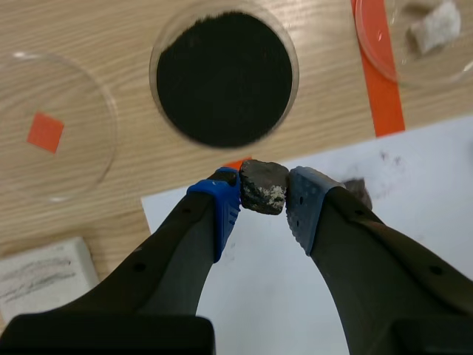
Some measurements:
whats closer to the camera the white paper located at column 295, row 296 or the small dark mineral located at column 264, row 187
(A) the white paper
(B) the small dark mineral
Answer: (B) the small dark mineral
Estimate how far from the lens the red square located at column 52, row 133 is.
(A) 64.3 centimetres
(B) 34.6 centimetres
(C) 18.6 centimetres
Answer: (C) 18.6 centimetres
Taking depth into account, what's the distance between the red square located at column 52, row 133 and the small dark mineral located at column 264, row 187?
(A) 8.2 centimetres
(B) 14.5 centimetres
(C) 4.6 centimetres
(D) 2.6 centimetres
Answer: (B) 14.5 centimetres
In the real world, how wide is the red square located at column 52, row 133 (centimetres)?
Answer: 2.0 centimetres
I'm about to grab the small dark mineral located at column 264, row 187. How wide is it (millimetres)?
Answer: 21 millimetres
